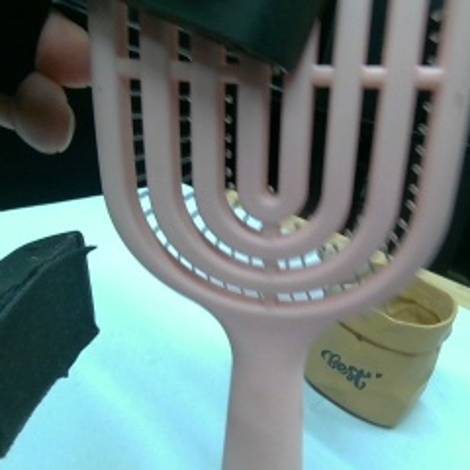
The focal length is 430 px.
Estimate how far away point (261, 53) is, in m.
0.061
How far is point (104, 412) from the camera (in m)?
0.240
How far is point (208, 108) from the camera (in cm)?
7.0
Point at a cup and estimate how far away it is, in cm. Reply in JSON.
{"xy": [382, 357], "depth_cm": 23.9}
